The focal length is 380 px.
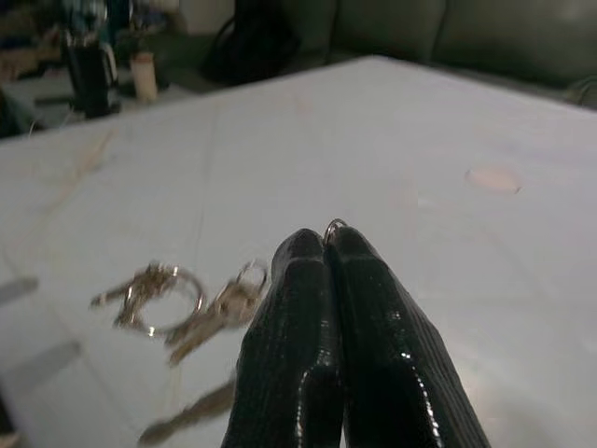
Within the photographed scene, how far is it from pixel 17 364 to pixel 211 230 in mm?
131

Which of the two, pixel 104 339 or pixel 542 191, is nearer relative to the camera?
pixel 104 339

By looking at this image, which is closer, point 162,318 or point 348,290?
point 348,290

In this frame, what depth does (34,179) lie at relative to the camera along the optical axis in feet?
1.035

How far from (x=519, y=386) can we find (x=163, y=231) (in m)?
0.229

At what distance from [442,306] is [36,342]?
21.8cm

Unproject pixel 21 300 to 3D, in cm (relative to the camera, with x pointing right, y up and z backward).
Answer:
(-15.2, -4.4, -21.0)

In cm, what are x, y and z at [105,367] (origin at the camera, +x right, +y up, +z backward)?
(-9.0, -6.9, -17.8)

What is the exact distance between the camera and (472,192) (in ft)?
1.143

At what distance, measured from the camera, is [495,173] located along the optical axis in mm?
386

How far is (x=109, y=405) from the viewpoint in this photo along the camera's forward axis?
6.45 inches

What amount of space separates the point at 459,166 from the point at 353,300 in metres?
0.367

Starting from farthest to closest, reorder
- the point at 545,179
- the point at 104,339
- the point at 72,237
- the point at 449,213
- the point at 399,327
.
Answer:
the point at 545,179 → the point at 449,213 → the point at 72,237 → the point at 104,339 → the point at 399,327

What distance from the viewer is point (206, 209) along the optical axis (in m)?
0.295

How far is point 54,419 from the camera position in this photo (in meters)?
0.158

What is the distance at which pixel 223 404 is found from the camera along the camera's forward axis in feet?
0.543

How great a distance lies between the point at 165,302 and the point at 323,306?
16.8 cm

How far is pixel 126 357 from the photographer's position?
0.183 meters

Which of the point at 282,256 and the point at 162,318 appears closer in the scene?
the point at 282,256

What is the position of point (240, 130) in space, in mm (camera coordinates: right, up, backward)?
(-66, 101, -434)

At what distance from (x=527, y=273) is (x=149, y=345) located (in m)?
0.240

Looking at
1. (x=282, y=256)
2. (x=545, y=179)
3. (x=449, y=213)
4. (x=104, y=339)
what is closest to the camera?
(x=282, y=256)

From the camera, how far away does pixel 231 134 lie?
0.422 metres
